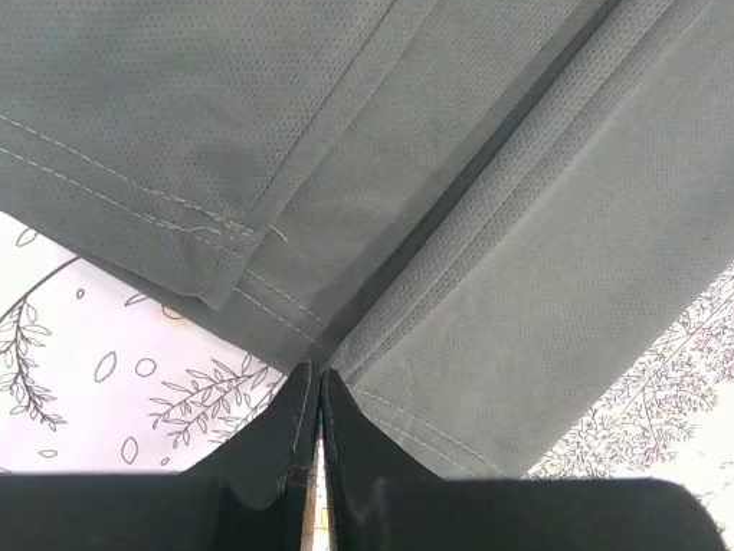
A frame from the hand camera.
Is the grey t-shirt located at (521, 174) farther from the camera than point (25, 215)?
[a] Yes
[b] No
[a]
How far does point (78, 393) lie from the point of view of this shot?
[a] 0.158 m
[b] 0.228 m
[a]
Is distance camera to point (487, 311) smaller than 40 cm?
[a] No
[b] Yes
[b]
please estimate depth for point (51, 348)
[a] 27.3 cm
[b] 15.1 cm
[b]
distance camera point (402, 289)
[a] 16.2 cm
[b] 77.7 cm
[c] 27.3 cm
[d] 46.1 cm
[a]
